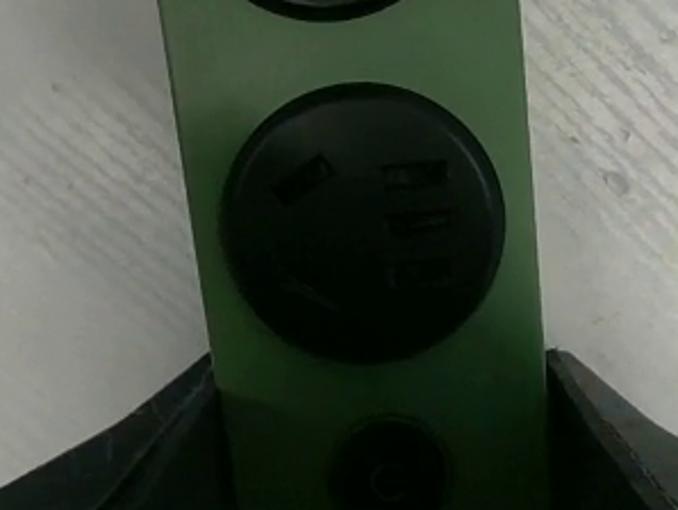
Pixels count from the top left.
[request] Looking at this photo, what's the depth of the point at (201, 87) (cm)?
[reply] It's roughly 12.0 centimeters from the lens.
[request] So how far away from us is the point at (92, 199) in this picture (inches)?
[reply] 6.0 inches from the camera.
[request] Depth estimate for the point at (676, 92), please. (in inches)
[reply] 5.6 inches.
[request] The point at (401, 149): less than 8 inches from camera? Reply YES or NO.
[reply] YES
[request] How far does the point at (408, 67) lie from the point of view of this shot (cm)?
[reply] Close to 11.8 centimeters.
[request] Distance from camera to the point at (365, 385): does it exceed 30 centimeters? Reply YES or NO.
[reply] NO
